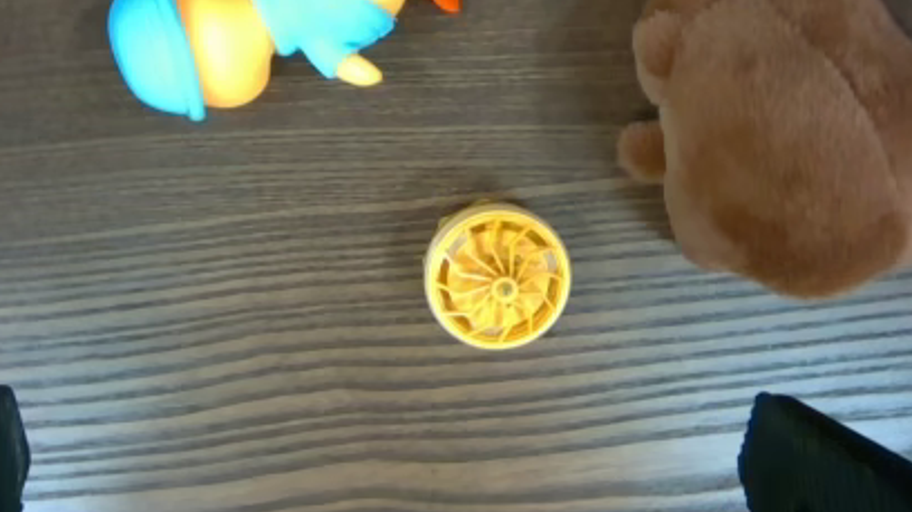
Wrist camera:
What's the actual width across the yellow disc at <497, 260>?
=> Around 2.0 inches across.
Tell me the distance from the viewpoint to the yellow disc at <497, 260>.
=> Looks like 9.9 inches.
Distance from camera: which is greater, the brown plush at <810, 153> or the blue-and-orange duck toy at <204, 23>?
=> The blue-and-orange duck toy is more distant.
